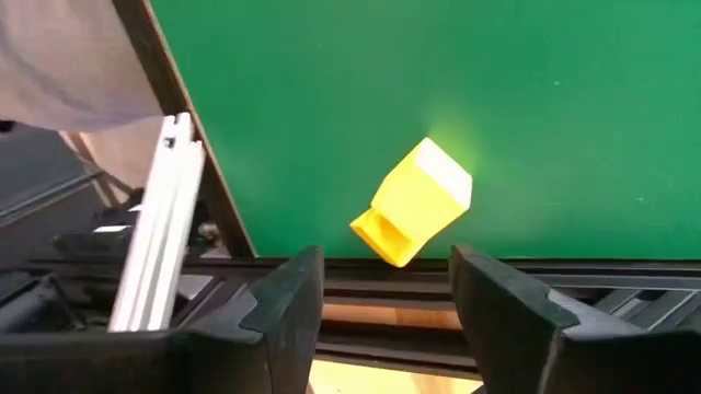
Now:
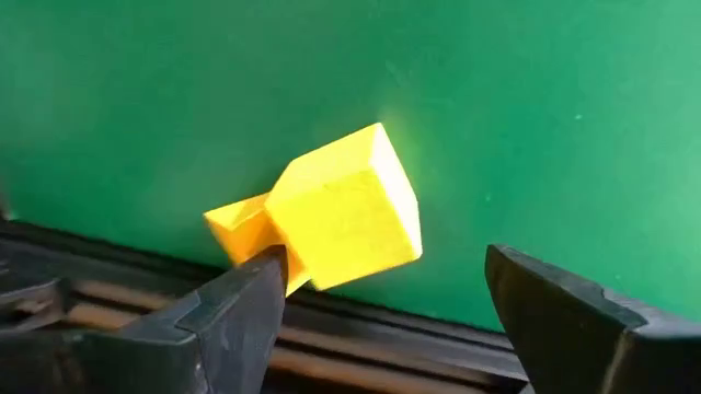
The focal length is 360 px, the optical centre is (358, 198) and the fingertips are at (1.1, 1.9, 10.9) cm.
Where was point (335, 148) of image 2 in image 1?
[406, 162]
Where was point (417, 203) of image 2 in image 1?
[472, 179]
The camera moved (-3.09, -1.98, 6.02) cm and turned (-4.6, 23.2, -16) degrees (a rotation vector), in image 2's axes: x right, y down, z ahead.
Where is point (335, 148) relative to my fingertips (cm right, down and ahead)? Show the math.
Match in image 1: (406, 162)
Lens distortion: small
Without the rotation = (406, 162) rotated by (4.6, -23.2, 16) degrees = (272, 126)
Parallax in x = 272 − 335 = -63 px
Pixels from centre = 272 − 358 = -86 px
Depth = (focal length × move right − pixels from centre × move ahead) / parallax = (360 × (-3.09) − (-86) × 6.02) / (-63) = (-1112.4 − (-517.72)) / (-63) = -594.68 / (-63) = 9.4 cm
Right of the camera = (x − centre x) × depth / focal length = (335 − 358) × 9.4 / 360 = -0.6 cm
Down from the camera = (y − centre y) × depth / focal length = (148 − 198) × 9.4 / 360 = -1.3 cm
Offset = (right, down, depth) − fingertips = (-0.6, -1.3, 9.4) − (1.1, 1.9, 10.9) = (-1.7, -3.2, -1.5) cm
Between the fingers? no
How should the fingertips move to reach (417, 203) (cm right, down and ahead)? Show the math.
Match in image 1: (472, 179)
Lens distortion: small
Without the rotation = (472, 179) rotated by (4.6, -23.2, 16) degrees = (329, 162)
Parallax in x = 329 − 417 = -88 px
Pixels from centre = 329 − 358 = -29 px
Depth = (focal length × move right − pixels from centre × move ahead) / parallax = (360 × (-3.09) − (-29) × 6.02) / (-88) = (-1112.4 − (-174.58)) / (-88) = -937.82 / (-88) = 10.7 cm
Right of the camera = (x − centre x) × depth / focal length = (417 − 358) × 10.7 / 360 = 1.8 cm
Down from the camera = (y − centre y) × depth / focal length = (203 − 198) × 10.7 / 360 = 0.1 cm
Offset = (right, down, depth) − fingertips = (1.8, 0.1, 10.7) − (1.1, 1.9, 10.9) = (0.7, -1.8, -0.2) cm
Between the fingers? maybe
